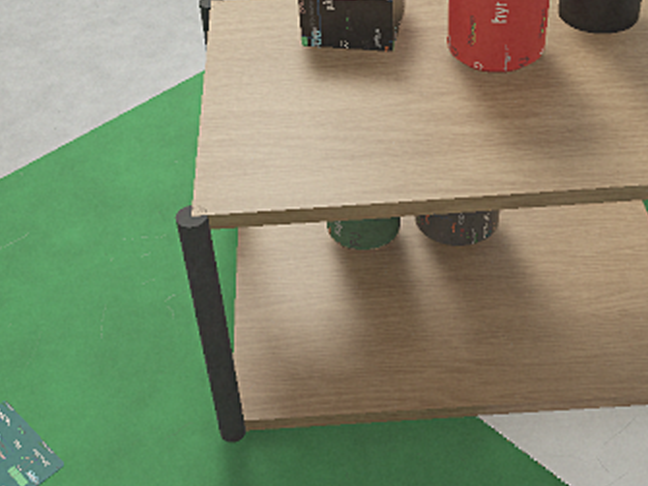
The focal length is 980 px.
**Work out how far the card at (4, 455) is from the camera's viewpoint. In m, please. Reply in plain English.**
Approximately 0.754 m.

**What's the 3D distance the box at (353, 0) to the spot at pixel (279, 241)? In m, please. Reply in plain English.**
Just about 0.264 m.

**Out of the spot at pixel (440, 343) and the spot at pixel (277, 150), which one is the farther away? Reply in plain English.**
My answer is the spot at pixel (440, 343).

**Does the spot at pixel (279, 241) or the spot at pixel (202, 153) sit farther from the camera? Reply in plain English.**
the spot at pixel (279, 241)

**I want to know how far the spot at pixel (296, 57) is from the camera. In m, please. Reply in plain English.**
0.721 m from the camera.

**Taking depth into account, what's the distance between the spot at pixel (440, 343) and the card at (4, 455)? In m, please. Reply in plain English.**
0.346 m or so.

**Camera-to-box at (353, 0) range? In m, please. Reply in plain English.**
Looks like 0.694 m.

